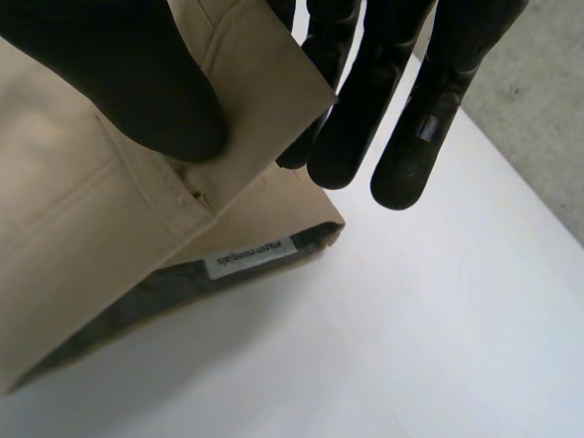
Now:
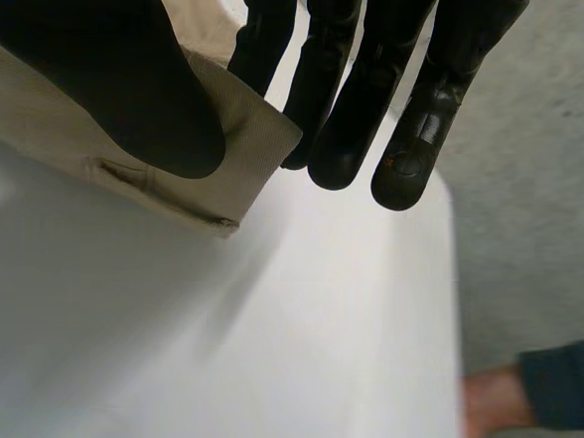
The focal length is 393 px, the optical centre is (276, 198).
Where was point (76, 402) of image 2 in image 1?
out of view
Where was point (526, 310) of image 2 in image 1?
out of view
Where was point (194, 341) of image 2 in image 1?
out of view
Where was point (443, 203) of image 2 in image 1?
out of view
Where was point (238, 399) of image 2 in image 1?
out of view
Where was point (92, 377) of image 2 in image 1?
out of view
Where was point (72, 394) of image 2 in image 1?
out of view
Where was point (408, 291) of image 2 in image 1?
out of view
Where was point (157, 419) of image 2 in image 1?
out of view
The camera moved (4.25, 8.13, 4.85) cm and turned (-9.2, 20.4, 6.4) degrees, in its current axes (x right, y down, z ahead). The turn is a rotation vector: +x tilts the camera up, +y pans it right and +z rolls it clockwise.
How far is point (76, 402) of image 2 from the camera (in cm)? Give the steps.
In image 1: out of view, so can't triangulate
Depth by eye ≈ 15.5 cm
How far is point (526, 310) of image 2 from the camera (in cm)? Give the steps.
In image 1: out of view, so can't triangulate
Depth by eye ≈ 78.2 cm
